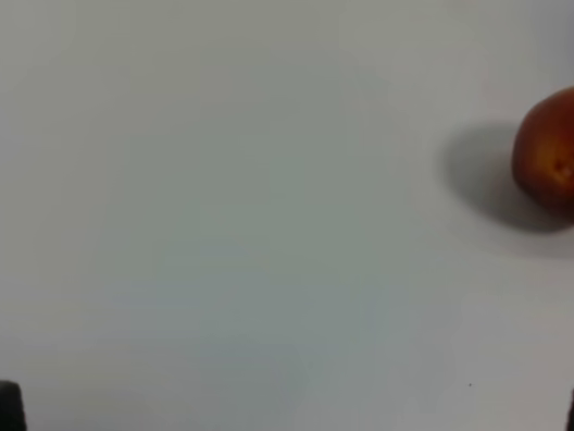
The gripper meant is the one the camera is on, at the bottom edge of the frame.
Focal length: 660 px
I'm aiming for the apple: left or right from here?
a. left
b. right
b
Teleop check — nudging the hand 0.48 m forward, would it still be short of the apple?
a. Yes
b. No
b
